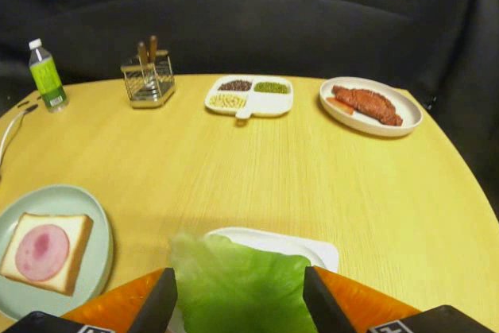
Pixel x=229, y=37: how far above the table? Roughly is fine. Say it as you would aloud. Eleven centimetres
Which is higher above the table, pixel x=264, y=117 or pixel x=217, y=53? Pixel x=217, y=53
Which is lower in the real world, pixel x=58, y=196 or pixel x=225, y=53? Pixel x=58, y=196
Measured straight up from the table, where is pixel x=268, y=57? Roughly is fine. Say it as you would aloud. Five centimetres
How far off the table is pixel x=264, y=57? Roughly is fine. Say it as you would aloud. Five centimetres
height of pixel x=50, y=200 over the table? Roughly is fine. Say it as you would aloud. Two centimetres
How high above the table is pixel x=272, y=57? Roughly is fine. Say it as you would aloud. Five centimetres
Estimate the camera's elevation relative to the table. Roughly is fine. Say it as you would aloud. Twenty-three centimetres
